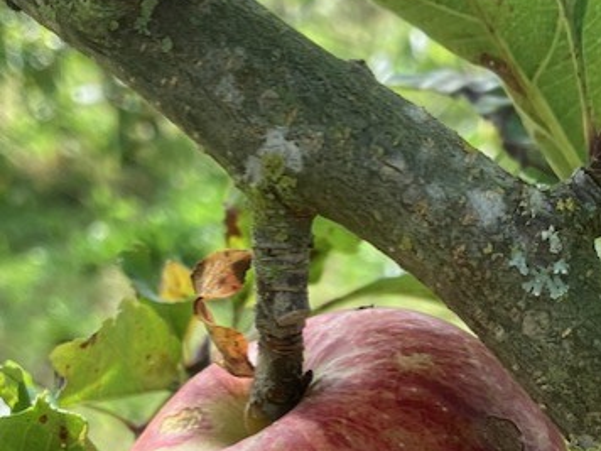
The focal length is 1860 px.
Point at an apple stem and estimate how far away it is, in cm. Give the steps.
Pixel: (279, 308)
Edge pixels: (276, 419), (282, 205)
Apparent span = √((282 - 276)² + (419 - 205)²) = 214 px
Real span ≈ 3.1 cm
Depth = focal length · real span / apparent span = 1860 · 3.1 / 214 = 26.9 cm
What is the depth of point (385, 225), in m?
0.248
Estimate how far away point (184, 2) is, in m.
0.249
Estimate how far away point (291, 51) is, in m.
0.251
